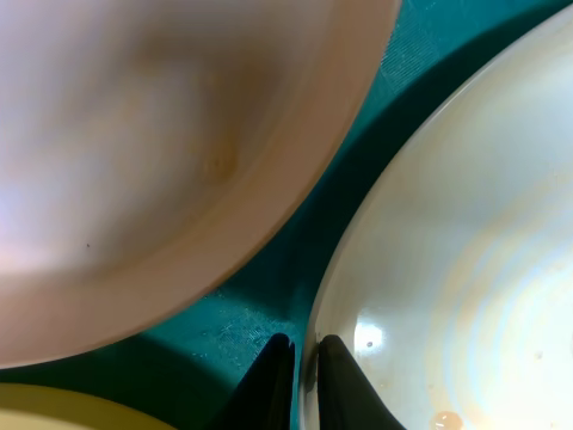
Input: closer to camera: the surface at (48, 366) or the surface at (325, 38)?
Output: the surface at (325, 38)
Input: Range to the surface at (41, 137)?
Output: roughly 9 centimeters
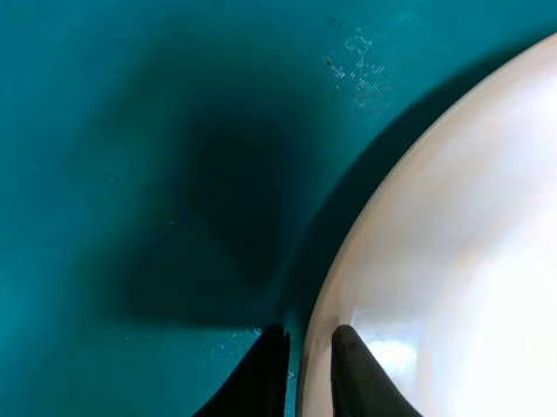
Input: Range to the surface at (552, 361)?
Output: roughly 11 centimeters
